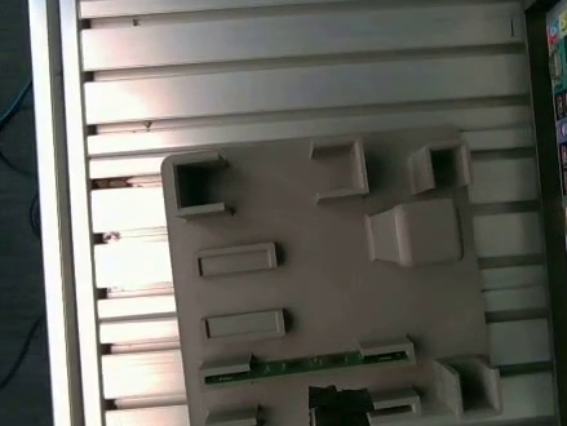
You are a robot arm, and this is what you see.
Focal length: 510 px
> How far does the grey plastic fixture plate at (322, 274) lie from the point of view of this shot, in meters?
Around 0.362m
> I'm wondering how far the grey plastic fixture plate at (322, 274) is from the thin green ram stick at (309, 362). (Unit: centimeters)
Around 6.2cm
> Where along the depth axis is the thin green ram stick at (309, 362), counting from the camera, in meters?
Around 0.358m
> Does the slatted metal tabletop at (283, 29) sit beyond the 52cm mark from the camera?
Nope
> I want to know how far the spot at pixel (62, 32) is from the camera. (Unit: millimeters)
Around 383mm
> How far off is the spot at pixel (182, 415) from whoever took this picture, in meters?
Around 0.368m
